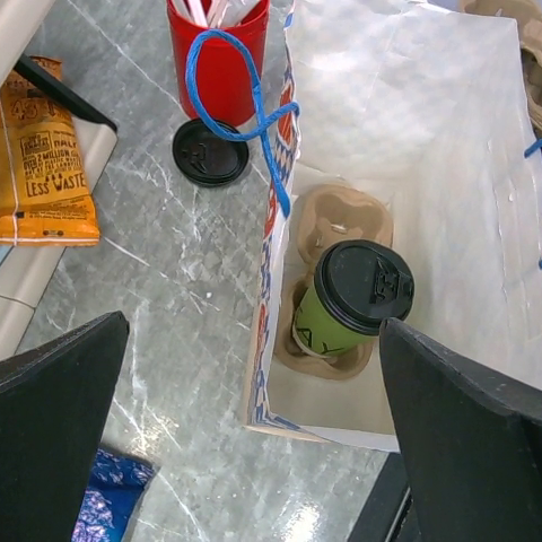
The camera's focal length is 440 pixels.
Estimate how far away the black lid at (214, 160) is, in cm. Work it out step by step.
True size ≈ 9.0 cm
Endpoints: (174, 139), (240, 173)
Size in the image = sqrt((240 - 174)^2 + (173 - 139)^2) = 74 px
Depth = focal length * true size / size in the image = 440 * 9.0 / 74 = 53.5 cm
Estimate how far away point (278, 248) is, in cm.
23.6
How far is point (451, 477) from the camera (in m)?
0.091
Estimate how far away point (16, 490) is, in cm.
8.6
